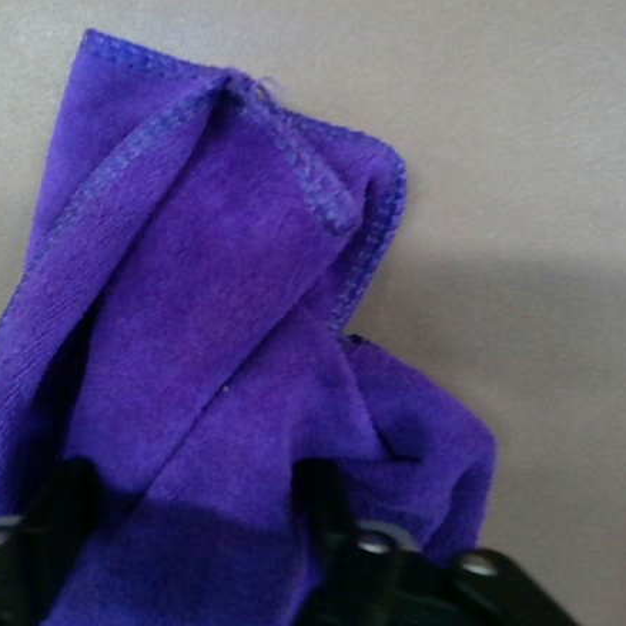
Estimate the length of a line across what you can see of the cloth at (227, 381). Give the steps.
Real size ≈ 12.6 cm
Edge pixels: (13, 297), (489, 485)
Size in pixels = √((489 − 13)² + (485 − 297)²) = 512 px
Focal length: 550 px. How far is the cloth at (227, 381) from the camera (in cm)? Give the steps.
Depth = focal length × real size ÷ size in pixels = 550 × 12.6 ÷ 512 = 13.5 cm
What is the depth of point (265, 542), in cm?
12.6
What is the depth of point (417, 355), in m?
0.153
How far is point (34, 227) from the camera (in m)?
0.141
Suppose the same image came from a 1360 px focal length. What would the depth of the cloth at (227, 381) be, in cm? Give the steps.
Depth = focal length × real size ÷ size in pixels = 1360 × 12.6 ÷ 512 = 33.5 cm
